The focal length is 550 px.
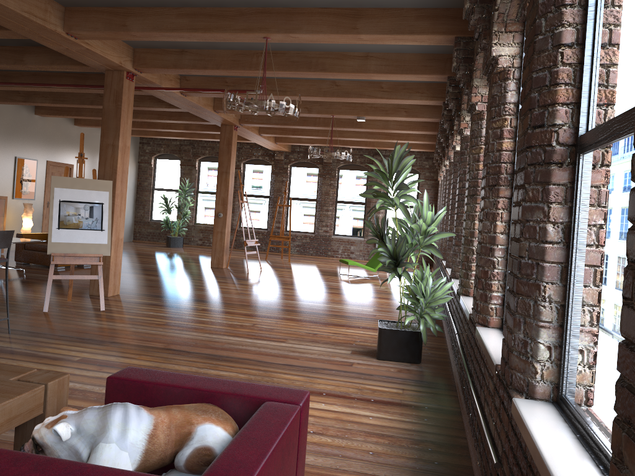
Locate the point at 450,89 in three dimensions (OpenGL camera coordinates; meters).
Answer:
(1.61, 1.49, -6.66)

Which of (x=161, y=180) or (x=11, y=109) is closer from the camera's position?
(x=11, y=109)

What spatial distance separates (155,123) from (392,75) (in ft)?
27.8

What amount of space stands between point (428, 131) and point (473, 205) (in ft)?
20.2

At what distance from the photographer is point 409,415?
12.5 feet

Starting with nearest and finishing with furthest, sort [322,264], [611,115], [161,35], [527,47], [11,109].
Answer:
[611,115] < [527,47] < [161,35] < [11,109] < [322,264]

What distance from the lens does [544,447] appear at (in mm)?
1706

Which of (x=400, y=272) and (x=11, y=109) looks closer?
(x=400, y=272)

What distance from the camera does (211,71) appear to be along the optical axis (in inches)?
288

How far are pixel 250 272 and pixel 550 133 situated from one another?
9702 mm

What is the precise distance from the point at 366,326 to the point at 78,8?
4885mm

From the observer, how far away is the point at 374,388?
4362 millimetres

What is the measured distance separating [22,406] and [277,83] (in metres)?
6.97

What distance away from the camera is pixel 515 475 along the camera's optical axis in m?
2.04

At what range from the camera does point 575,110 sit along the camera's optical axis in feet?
7.02

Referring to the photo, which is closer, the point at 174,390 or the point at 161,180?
the point at 174,390

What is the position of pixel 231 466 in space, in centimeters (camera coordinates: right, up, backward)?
(-25, -75, -162)

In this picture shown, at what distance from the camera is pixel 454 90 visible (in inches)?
261

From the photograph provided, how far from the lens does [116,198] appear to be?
295 inches

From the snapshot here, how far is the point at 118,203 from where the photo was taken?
24.7ft

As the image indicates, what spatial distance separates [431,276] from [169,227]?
40.3ft

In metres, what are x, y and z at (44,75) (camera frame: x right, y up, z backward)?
(-4.64, 2.33, -9.32)

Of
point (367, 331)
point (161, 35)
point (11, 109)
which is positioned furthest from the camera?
point (11, 109)
